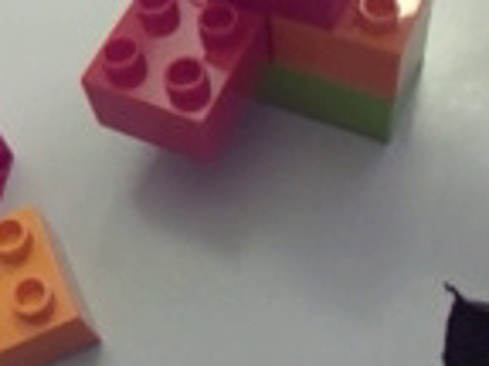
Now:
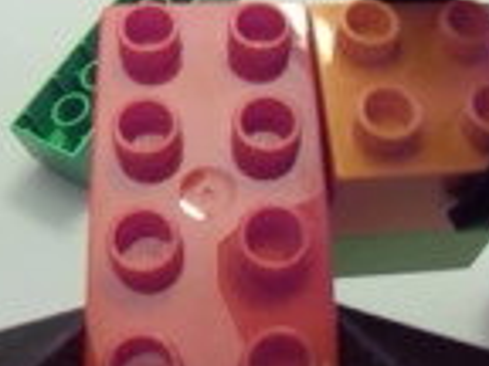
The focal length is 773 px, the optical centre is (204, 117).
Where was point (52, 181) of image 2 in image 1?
out of view
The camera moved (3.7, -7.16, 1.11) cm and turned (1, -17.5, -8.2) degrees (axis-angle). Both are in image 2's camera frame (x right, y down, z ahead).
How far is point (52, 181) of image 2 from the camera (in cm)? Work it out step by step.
In image 1: out of view, so can't triangulate
Depth: about 26.2 cm
